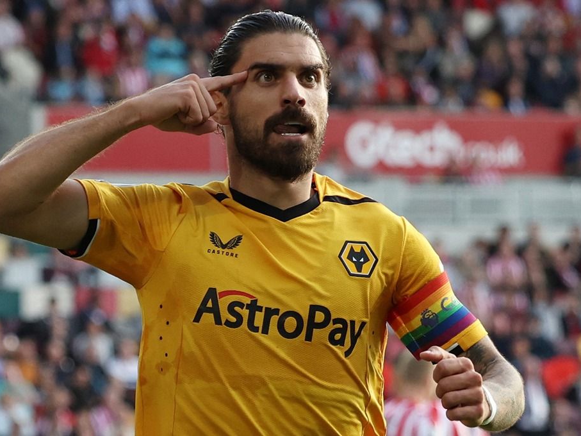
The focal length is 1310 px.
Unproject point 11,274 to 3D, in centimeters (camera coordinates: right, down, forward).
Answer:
(-310, 62, 1455)

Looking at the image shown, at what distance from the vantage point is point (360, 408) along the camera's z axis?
370 centimetres

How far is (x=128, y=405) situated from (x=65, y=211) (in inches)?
345

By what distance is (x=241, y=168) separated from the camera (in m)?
3.92

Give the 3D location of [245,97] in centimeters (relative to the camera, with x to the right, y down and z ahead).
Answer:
(-13, -35, 382)

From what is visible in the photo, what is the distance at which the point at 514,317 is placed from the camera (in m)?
15.3

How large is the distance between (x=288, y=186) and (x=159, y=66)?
49.3ft

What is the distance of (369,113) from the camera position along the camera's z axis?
1952 centimetres

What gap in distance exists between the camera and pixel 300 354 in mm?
3628

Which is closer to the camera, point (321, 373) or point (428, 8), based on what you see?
point (321, 373)

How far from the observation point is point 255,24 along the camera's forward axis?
3.91m

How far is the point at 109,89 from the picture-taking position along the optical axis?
18.0m

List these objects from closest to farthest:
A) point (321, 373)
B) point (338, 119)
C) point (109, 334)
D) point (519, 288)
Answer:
point (321, 373) < point (109, 334) < point (519, 288) < point (338, 119)

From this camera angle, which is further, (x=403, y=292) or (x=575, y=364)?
(x=575, y=364)

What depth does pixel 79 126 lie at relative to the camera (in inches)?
141

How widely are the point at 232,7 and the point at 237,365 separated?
55.6 ft

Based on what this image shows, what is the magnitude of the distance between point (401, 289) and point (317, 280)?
0.28 meters

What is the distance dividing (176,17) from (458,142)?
4.69 m

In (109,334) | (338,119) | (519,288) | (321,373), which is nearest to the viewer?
(321,373)

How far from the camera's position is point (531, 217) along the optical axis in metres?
18.9

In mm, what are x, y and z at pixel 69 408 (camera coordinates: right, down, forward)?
(-1968, 1697, 11666)

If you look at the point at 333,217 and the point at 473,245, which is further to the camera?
the point at 473,245

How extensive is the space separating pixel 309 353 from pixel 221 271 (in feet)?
1.11
